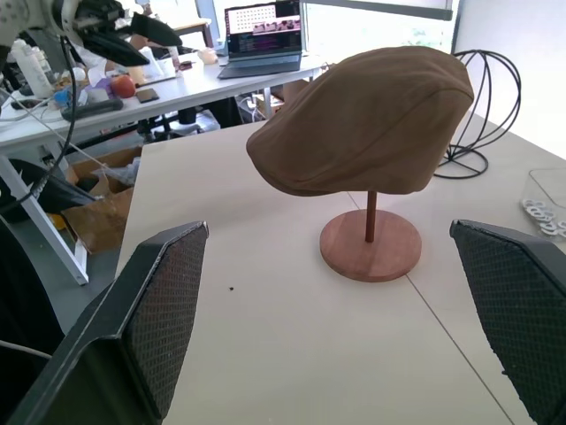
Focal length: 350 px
Question: Give me the longest visible dimension of the brown cap. [m] No need to be exact.
Answer: 0.20 m

Question: What does the brown cap measure across? [m] No need to be exact.
Answer: 0.14 m

Question: So how far away from us is the brown cap in this picture? [m] No need to be exact.
Answer: 0.33 m

